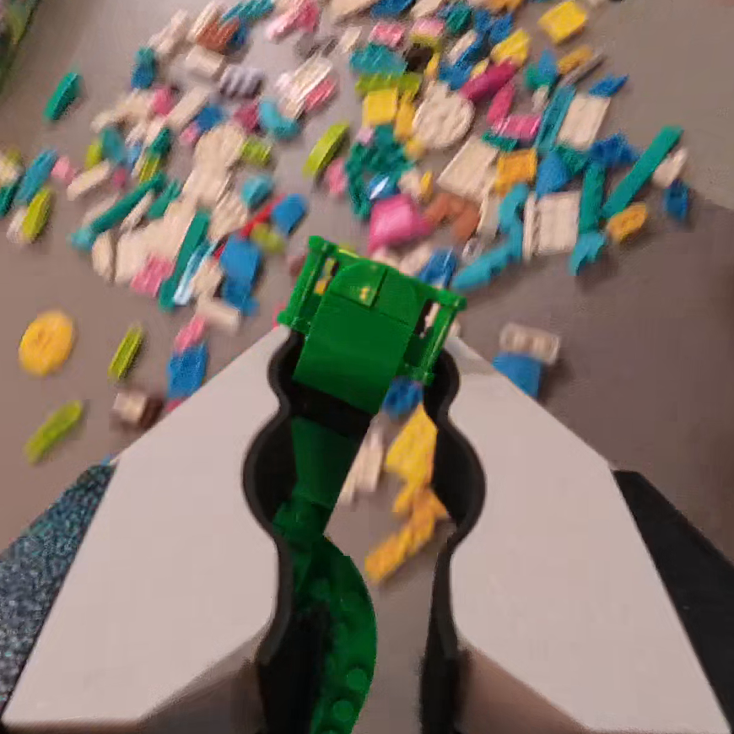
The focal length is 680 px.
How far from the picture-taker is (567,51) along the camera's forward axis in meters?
0.328

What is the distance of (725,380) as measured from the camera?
0.255 meters

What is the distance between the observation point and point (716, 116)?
11.61 inches

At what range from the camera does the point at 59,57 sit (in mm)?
434

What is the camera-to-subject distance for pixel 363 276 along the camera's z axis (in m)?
0.113

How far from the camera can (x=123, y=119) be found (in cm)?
39.3

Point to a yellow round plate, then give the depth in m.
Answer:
[46, 341], 0.347 m
